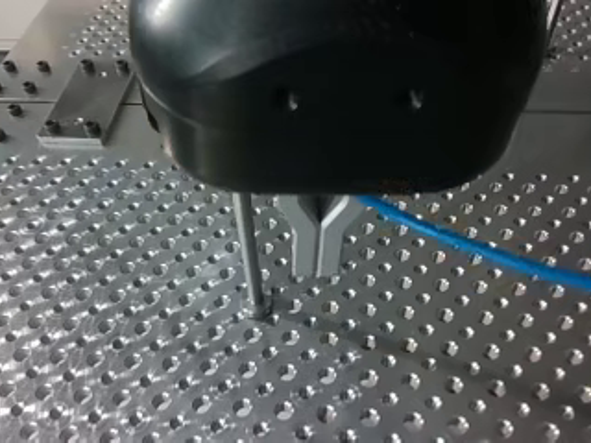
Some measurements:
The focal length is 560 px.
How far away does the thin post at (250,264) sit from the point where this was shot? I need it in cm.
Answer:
27.7 cm
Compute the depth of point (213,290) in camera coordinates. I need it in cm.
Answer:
31.5 cm
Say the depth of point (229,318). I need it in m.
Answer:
0.302 m
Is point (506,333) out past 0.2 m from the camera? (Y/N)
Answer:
Y
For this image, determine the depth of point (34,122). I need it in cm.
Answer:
42.4 cm
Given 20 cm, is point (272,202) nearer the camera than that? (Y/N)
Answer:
N
